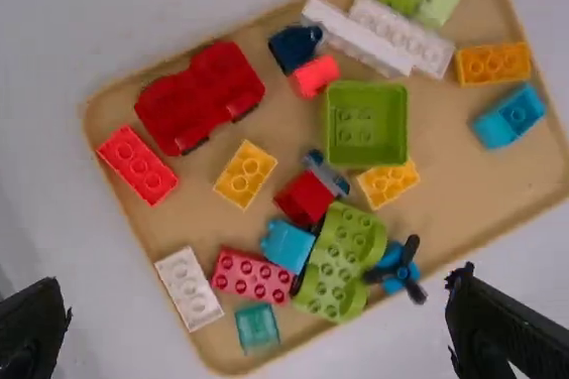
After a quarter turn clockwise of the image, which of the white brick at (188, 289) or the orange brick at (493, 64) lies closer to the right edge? The orange brick.
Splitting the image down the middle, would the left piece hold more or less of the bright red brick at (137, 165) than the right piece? More.
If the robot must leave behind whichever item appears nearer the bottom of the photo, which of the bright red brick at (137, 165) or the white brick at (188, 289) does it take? The bright red brick.
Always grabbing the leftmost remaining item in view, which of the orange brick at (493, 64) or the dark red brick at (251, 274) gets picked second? The orange brick.
